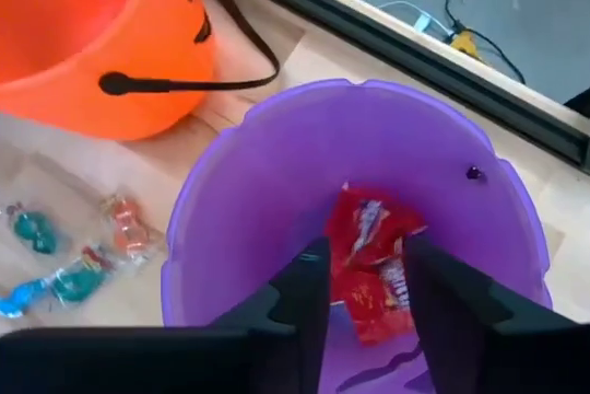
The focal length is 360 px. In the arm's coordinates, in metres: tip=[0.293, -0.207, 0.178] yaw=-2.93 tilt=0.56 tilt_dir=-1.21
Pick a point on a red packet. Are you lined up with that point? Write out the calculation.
Red packet: pixel (372, 222)
Spot straight below the gripper: (376, 260)
Gap right in the image ~ -0.003 m
Gap up in the image ~ 0.027 m
Image right, in the arm's axes = (cos(yaw), sin(yaw)) = (cos(-2.93), sin(-2.93)) = (-0.978, -0.210)
Image up, in the arm's axes = (-sin(yaw), cos(yaw)) = (0.210, -0.978)
Move = gap right * image right + gap up * image up = -0.003 * (-0.978, -0.210) + 0.027 * (0.210, -0.978) = (0.009, -0.026) m
Target = tip + move = (0.293, -0.207) + (0.009, -0.026) = (0.302, -0.233) m
Distance to move = sqrt(0.009**2 + (-0.026)**2) = 0.028 m
Lined up (within 0.02 m)? 0.028 >= 0.02, so no
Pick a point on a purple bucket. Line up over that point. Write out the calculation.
Purple bucket: pixel (338, 131)
Spot straight below the gripper: (376, 260)
Gap right in the image ~ -0.021 m
Gap up in the image ~ 0.072 m
Image right, in the arm's axes = (cos(yaw), sin(yaw)) = (cos(-2.93), sin(-2.93)) = (-0.978, -0.210)
Image up, in the arm's axes = (-sin(yaw), cos(yaw)) = (0.210, -0.978)
Move = gap right * image right + gap up * image up = -0.021 * (-0.978, -0.210) + 0.072 * (0.210, -0.978) = (0.036, -0.066) m
Target = tip + move = (0.293, -0.207) + (0.036, -0.066) = (0.329, -0.273) m
Distance to move = sqrt(0.036**2 + (-0.066)**2) = 0.075 m
Lined up to begin with (within 0.02 m)? 0.075 >= 0.02, so no
